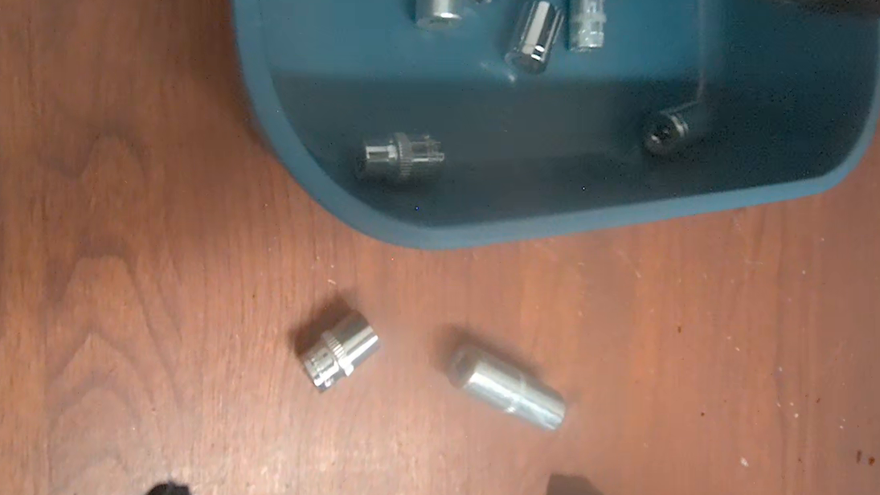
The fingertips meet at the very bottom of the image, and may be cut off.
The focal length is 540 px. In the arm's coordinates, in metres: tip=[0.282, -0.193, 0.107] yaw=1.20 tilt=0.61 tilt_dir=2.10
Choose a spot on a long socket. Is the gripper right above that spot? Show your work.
Long socket: at (509, 386)
Going straight down, the gripper lands at: (262, 344)
Offset right in the picture ≈ 0.090 m
Offset up in the picture ≈ -0.021 m
Picture right, in the arm's axes = (cos(yaw), sin(yaw)) = (cos(1.20), sin(1.20)) = (0.362, 0.932)
Picture up, in the arm's axes = (-sin(yaw), cos(yaw)) = (-0.932, 0.362)
Move = offset right × picture right + offset up × picture up = 0.090 × (0.362, 0.932) + (-0.021) × (-0.932, 0.362) = (0.052, 0.076) m
Target = tip + move = (0.282, -0.193) + (0.052, 0.076) = (0.334, -0.117) m
Distance to move = √(0.052² + 0.076²) = 0.092 m
Lined up (within 0.02 m)? 0.092 ≥ 0.02, so no
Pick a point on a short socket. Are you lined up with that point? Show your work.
Short socket: at (338, 353)
Going straight down, the gripper lands at: (262, 344)
Offset right in the picture ≈ 0.022 m
Offset up in the picture ≈ -0.002 m
Picture right, in the arm's axes = (cos(yaw), sin(yaw)) = (cos(1.20), sin(1.20)) = (0.362, 0.932)
Picture up, in the arm's axes = (-sin(yaw), cos(yaw)) = (-0.932, 0.362)
Move = offset right × picture right + offset up × picture up = 0.022 × (0.362, 0.932) + (-0.002) × (-0.932, 0.362) = (0.010, 0.020) m
Target = tip + move = (0.282, -0.193) + (0.010, 0.020) = (0.292, -0.173) m
Distance to move = √(0.010² + 0.020²) = 0.022 m
Lined up (within 0.02 m)? 0.022 ≥ 0.02, so no
